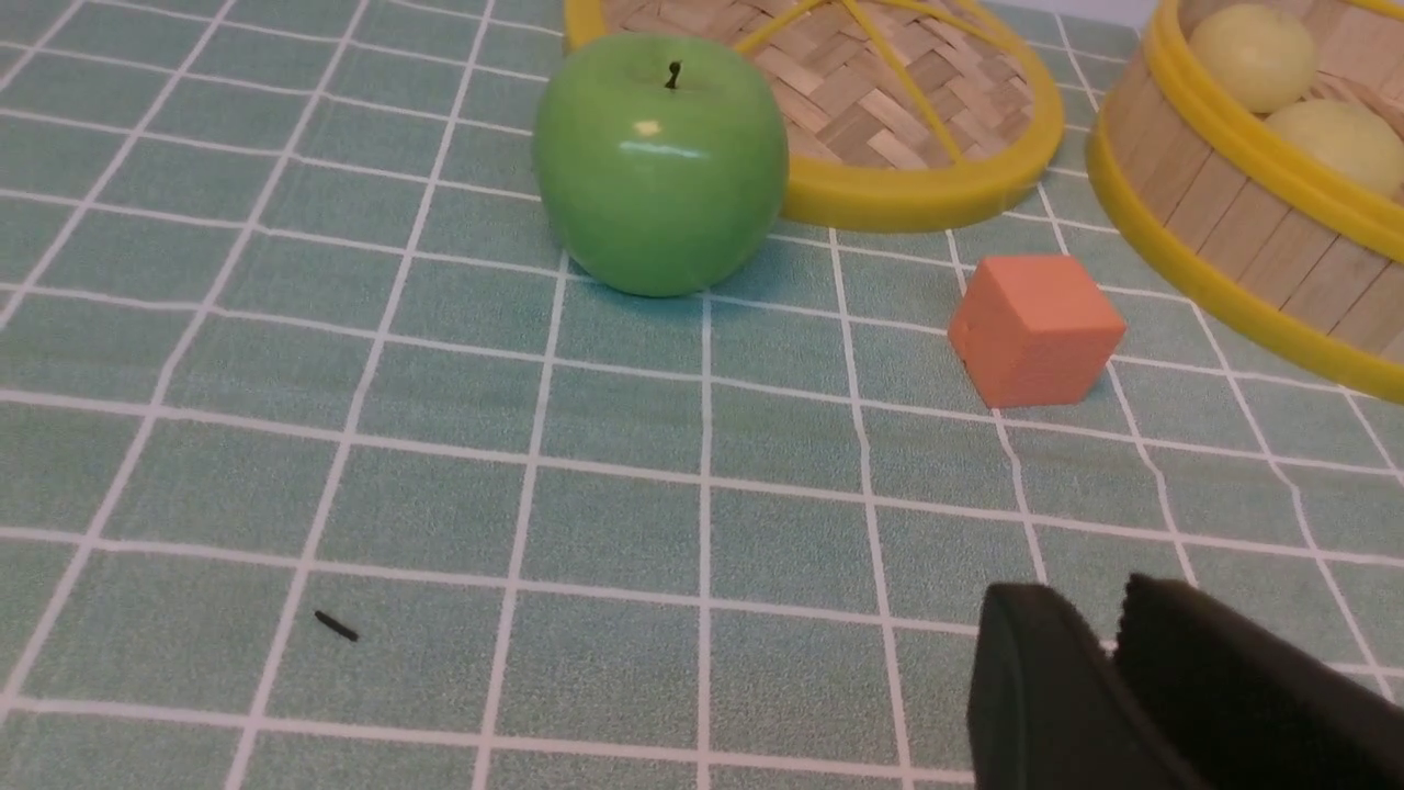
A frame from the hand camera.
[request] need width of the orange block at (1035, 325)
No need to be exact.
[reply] 6 cm
